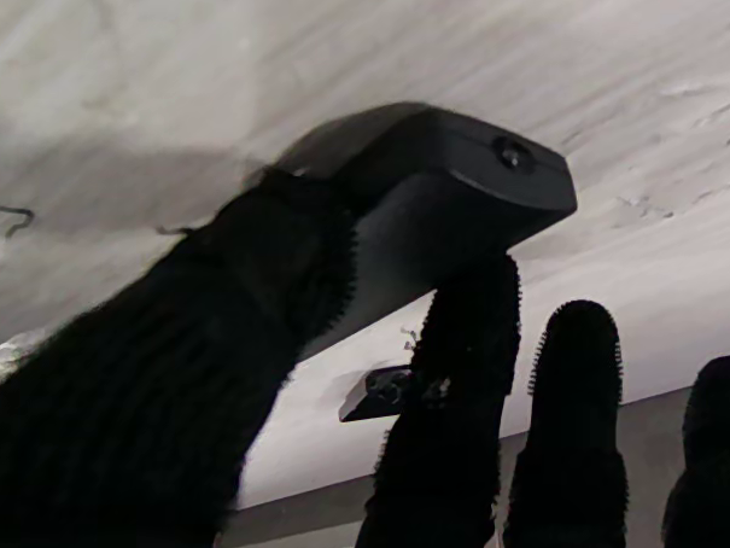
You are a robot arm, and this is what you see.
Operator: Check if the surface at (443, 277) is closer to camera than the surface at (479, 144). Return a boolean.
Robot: False
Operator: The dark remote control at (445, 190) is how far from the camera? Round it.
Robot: 10 centimeters
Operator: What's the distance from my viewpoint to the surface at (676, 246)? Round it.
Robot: 16 centimeters
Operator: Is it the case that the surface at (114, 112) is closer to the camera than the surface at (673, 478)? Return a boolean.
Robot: True
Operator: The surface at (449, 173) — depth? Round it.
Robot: 9 centimeters
